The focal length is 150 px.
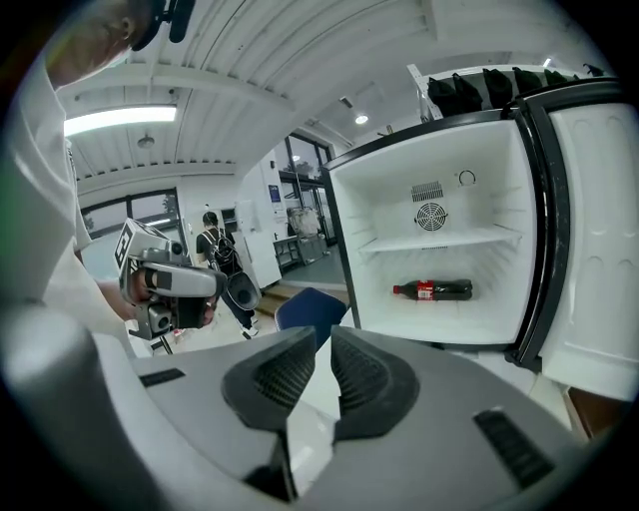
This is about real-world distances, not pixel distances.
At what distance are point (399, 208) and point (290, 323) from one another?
61.9 cm

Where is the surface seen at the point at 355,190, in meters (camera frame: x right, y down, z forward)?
(0.088, -0.169, 0.377)

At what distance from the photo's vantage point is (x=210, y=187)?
2.11m

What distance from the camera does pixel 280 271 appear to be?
3.07 meters

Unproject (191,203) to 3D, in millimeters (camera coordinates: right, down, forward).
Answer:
(-2058, -797, 1863)

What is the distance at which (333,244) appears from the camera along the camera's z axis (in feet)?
15.28

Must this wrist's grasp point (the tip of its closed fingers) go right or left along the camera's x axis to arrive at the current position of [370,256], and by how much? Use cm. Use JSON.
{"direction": "right", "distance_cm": 14.6}

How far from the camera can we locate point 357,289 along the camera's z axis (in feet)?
1.21

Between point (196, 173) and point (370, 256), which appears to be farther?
point (196, 173)

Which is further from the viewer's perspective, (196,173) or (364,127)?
(364,127)

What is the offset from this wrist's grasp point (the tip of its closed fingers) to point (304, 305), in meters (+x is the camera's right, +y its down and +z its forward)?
(-0.085, 0.207, 0.620)

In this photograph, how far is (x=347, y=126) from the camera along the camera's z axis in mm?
3582

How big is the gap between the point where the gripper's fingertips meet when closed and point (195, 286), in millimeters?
127

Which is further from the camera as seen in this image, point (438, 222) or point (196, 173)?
point (196, 173)

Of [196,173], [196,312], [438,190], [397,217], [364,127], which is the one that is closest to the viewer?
[196,312]

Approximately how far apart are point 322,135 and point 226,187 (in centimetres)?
317.3

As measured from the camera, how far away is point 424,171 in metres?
0.34

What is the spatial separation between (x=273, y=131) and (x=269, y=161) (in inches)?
63.36

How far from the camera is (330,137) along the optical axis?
3866mm

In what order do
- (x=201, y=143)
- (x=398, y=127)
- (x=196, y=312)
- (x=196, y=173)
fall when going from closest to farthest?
(x=196, y=312)
(x=201, y=143)
(x=196, y=173)
(x=398, y=127)

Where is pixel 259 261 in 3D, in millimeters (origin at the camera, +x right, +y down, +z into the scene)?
(-1170, 150, 2661)

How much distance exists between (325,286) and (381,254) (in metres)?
1.96

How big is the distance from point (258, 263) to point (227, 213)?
1.06 metres

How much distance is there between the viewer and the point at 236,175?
2.48 metres

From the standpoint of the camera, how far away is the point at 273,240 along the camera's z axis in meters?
3.07

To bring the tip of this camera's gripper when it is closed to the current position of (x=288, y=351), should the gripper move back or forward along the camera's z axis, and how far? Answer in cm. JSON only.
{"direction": "back", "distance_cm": 3.6}

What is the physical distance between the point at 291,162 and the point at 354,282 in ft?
14.32
